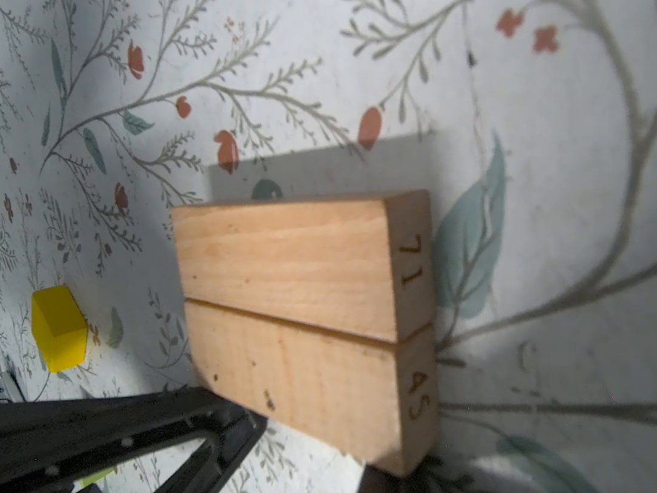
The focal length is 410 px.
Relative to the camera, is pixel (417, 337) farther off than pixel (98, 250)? no
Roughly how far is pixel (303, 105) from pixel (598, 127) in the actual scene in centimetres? 6.4
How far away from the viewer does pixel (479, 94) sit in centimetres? 6.7
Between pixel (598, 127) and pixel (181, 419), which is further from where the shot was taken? pixel (181, 419)
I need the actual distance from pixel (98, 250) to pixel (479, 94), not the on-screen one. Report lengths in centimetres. 19.2
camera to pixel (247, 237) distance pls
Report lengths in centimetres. 9.8
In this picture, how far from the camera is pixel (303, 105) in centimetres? 9.8
